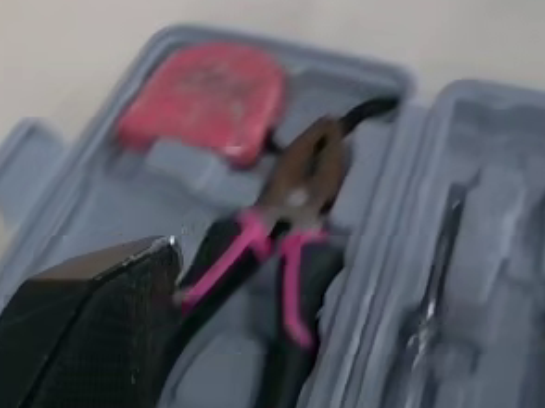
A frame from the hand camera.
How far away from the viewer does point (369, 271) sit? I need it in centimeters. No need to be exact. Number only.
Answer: 25
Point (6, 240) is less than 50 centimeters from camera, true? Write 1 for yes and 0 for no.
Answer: 1
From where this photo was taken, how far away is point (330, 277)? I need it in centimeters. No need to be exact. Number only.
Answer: 25
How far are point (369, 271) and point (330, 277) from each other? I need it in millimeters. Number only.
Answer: 14
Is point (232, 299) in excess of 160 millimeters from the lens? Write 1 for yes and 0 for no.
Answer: 1
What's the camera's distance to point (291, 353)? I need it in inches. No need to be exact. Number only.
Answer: 9
